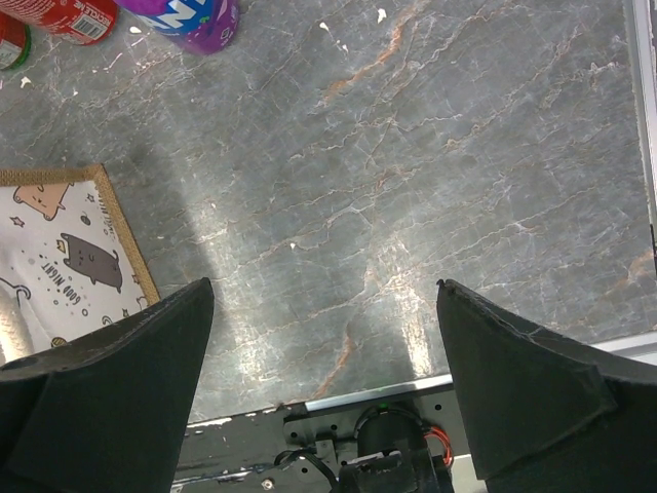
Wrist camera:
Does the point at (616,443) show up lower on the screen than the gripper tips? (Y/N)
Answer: Y
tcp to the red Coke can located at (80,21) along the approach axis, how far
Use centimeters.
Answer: 24.1 centimeters
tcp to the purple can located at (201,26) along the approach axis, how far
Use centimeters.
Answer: 21.7 centimeters
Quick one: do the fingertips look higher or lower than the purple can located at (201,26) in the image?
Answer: lower
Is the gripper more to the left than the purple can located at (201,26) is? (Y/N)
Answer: N
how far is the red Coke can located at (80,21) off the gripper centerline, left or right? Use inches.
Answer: left 7.3 inches
